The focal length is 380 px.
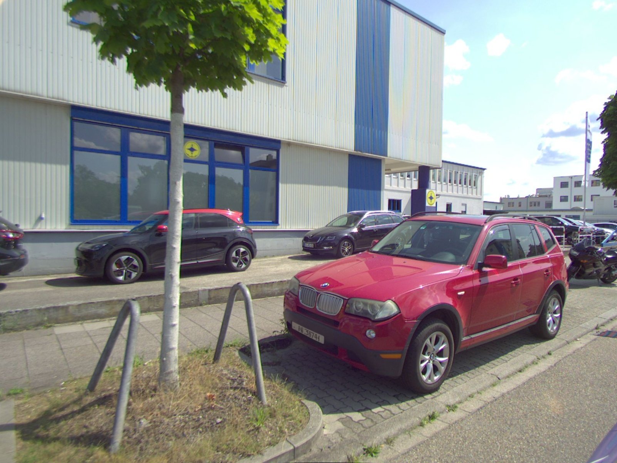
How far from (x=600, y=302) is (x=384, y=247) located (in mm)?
5392

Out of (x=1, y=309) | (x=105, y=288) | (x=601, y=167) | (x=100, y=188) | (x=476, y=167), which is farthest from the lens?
(x=476, y=167)

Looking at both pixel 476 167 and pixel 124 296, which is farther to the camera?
pixel 476 167

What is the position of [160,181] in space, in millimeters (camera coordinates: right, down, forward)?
(-4265, -1390, 11338)

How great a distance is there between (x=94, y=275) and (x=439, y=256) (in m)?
7.19

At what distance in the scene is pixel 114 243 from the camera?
835 centimetres

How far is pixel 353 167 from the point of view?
1571 centimetres

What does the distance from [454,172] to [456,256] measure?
42414 millimetres

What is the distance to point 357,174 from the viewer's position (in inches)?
625

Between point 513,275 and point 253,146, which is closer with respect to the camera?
point 513,275

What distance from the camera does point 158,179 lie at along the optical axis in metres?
11.3

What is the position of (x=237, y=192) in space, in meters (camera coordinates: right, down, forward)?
(-2.33, -1.24, 12.75)

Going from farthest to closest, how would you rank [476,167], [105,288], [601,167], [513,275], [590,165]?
[476,167], [590,165], [601,167], [105,288], [513,275]

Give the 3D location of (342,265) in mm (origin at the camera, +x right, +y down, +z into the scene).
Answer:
(377, 358, 4149)

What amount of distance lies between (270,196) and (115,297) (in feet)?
23.9

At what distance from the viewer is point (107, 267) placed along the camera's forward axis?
331 inches

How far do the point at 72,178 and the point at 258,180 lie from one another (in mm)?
5333

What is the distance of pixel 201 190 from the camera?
39.5ft

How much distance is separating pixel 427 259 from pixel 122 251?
6905mm

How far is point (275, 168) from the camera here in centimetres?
1360

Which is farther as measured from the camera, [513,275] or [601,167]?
[601,167]

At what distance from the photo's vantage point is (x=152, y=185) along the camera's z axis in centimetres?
1122

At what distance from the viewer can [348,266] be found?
13.2 feet
